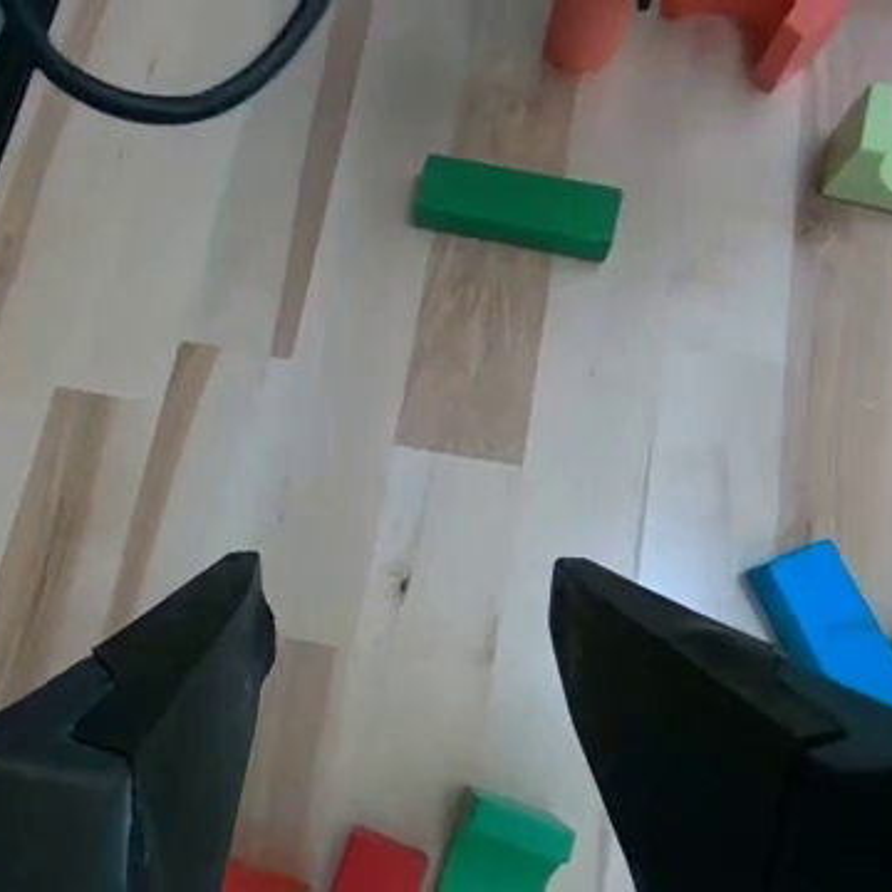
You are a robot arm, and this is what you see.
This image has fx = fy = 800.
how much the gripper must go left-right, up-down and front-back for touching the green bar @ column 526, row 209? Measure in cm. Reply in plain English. I'd say 5.9cm right, 3.6cm up and 21.3cm forward.
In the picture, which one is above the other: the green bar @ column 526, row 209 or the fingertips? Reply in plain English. In the picture, the green bar @ column 526, row 209 is above the fingertips.
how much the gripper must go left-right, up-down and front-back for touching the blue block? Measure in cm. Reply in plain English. I'd say 14.3cm right, 8.5cm down and 11.3cm forward.
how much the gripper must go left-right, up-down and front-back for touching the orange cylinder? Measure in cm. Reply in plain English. I'd say 8.4cm right, 9.3cm up and 25.7cm forward.
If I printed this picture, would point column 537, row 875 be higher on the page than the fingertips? No.
